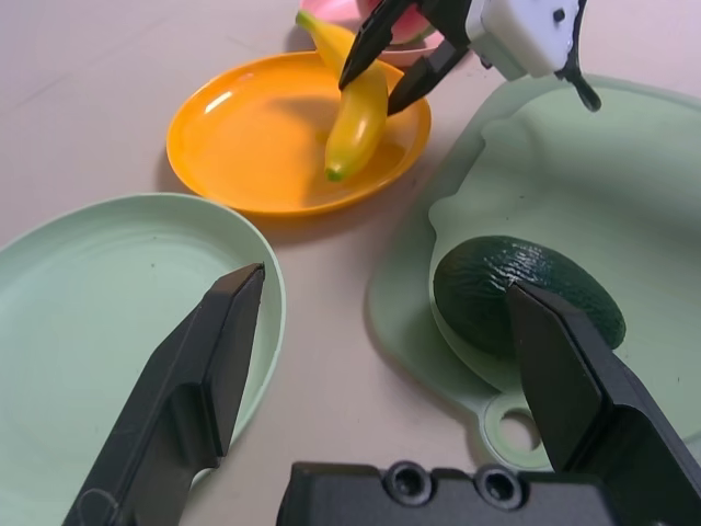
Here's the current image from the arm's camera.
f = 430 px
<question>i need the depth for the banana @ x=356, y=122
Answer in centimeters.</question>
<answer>Roughly 29.5 cm</answer>
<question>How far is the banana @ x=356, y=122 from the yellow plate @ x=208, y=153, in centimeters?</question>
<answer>Roughly 12.5 cm</answer>
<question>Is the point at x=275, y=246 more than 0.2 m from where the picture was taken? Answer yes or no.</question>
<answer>Yes</answer>
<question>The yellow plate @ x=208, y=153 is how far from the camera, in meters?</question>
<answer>Roughly 0.340 m</answer>
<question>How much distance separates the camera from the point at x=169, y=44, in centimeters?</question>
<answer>Roughly 46.7 cm</answer>
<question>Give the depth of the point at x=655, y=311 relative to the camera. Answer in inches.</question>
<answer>Roughly 9.1 in</answer>
